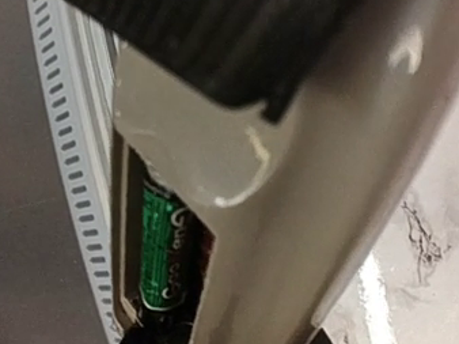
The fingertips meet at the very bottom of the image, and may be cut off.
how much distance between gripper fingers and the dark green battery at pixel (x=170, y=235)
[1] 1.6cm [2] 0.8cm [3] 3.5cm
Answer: 3
